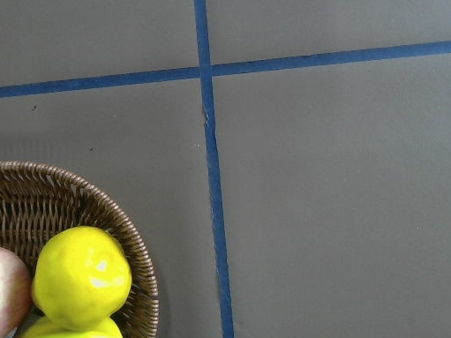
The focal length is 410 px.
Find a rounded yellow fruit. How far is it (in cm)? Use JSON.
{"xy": [83, 274], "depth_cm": 29.7}
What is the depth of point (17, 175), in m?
0.340
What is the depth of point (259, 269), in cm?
36.4
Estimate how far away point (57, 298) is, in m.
0.293
